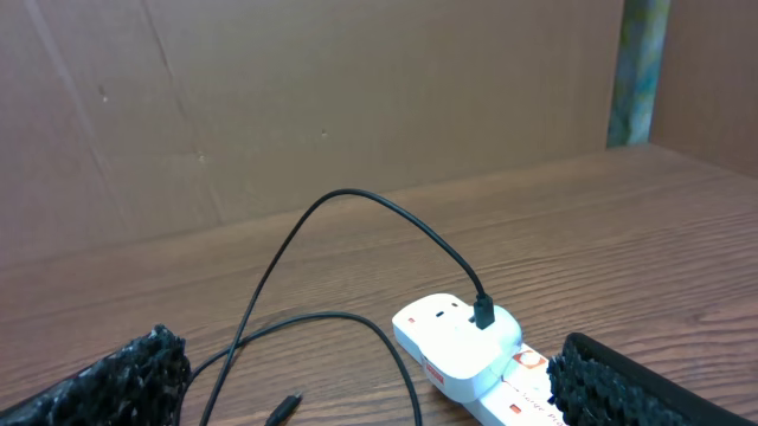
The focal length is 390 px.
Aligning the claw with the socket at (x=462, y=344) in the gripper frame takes 2 in to the right and 5 in down.
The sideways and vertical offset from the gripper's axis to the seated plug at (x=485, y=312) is 3 in to the right and 4 in down.
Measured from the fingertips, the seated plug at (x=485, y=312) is 7 in away.
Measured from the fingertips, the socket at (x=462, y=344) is 7 in away.
